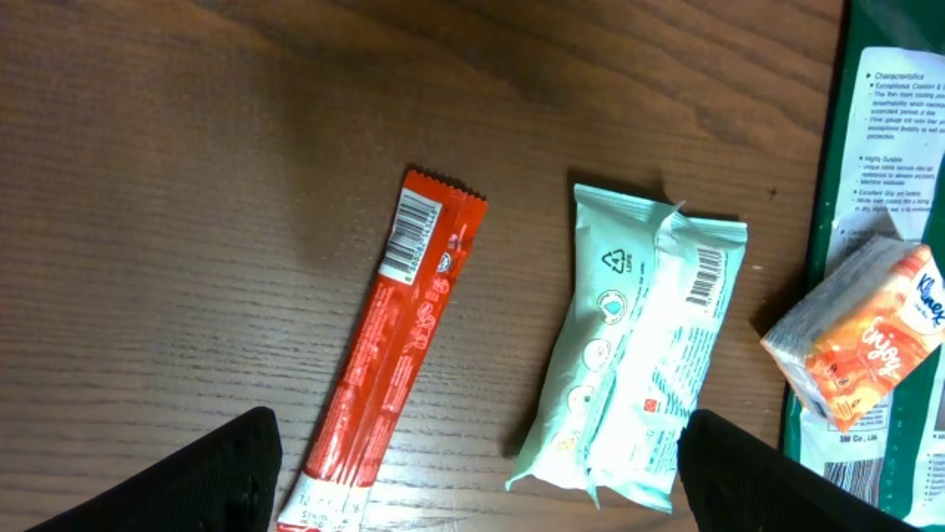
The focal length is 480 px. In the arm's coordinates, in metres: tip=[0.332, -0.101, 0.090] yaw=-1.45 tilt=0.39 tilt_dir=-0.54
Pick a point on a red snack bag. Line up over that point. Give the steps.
Red snack bag: at (437, 216)
Where the gripper would land: (414, 319)
Error right in the picture ~ 0.009 m
Error up in the picture ~ 0.039 m
Picture right, in the arm's axes = (cos(yaw), sin(yaw)) = (cos(-1.45), sin(-1.45)) = (0.121, -0.993)
Picture up, in the arm's axes = (-sin(yaw), cos(yaw)) = (0.993, 0.121)
Move = error right * picture right + error up * picture up = 0.009 * (0.121, -0.993) + 0.039 * (0.993, 0.121) = (0.040, -0.004) m
New position = tip + move = (0.332, -0.101) + (0.040, -0.004) = (0.372, -0.105) m
Length of the move = sqrt(0.040**2 + (-0.004)**2) = 0.040 m
Lined up before the move (within 0.02 m)? 0.040 >= 0.02, so no
